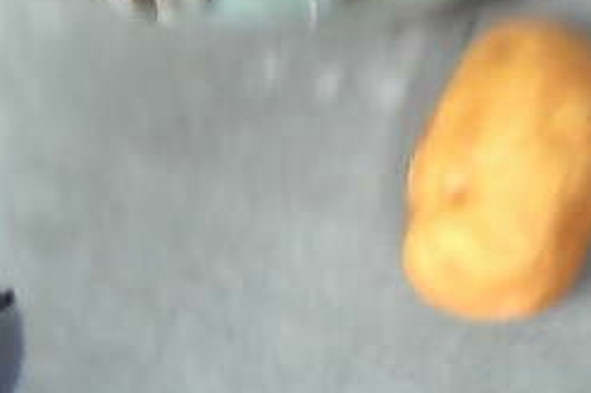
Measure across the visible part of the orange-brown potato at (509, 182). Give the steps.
Physical span ~ 9.2 cm
Edge pixels: (454, 313), (574, 30)
Apparent span = sqrt((574 - 454)**2 + (313 - 30)**2) = 307 px
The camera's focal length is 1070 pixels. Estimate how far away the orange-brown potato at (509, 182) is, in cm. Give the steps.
Distance = focal length * physical span / apparent span = 1070 * 9.2 / 307 = 32.1 cm
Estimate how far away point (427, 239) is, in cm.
30.2
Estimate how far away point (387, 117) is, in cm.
37.3
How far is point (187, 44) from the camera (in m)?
0.409
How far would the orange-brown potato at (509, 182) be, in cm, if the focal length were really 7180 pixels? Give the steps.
Distance = focal length * physical span / apparent span = 7180 * 9.2 / 307 = 215.2 cm
